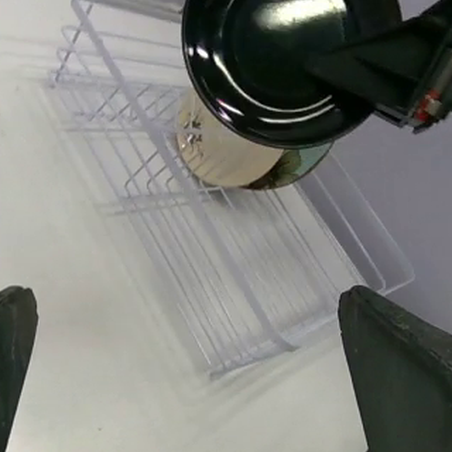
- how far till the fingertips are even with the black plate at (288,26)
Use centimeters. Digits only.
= 25.8
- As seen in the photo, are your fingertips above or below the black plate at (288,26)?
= below
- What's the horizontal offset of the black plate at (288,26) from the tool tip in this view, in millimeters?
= 60 to the right
